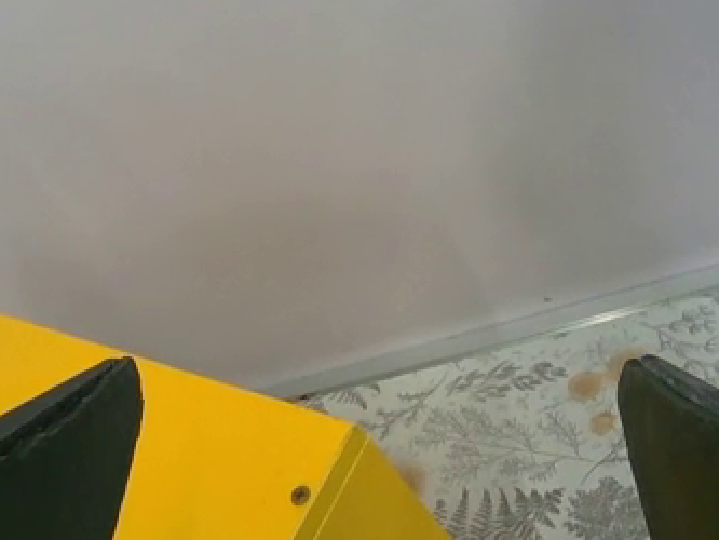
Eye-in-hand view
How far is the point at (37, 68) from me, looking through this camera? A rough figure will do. Around 59 centimetres.
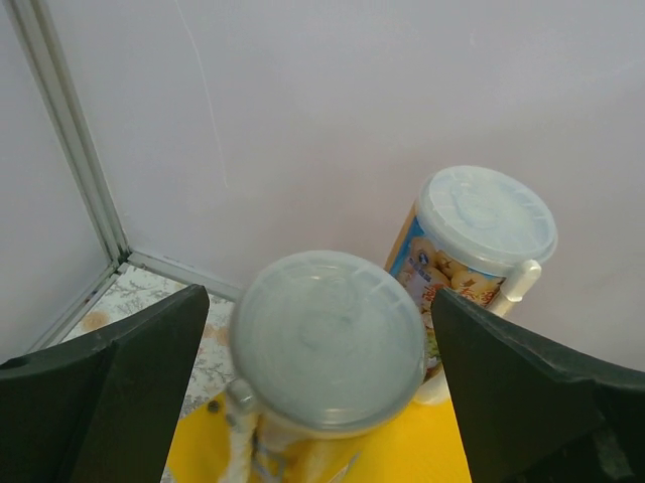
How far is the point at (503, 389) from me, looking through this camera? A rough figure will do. Around 9 centimetres.
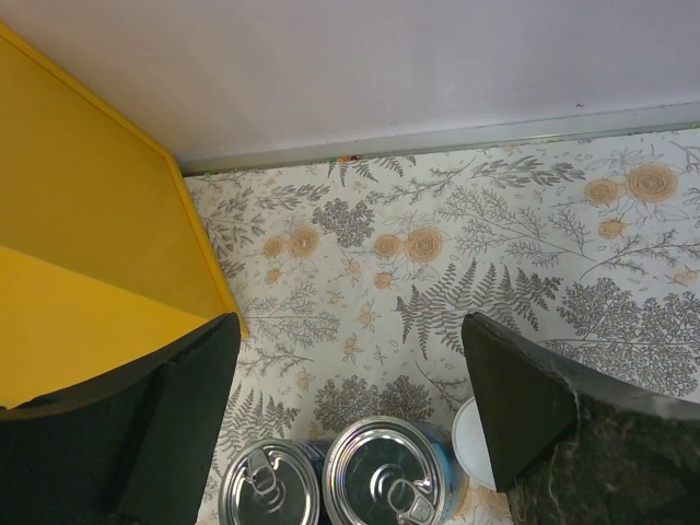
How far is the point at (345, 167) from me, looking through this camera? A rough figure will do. Around 53 centimetres.
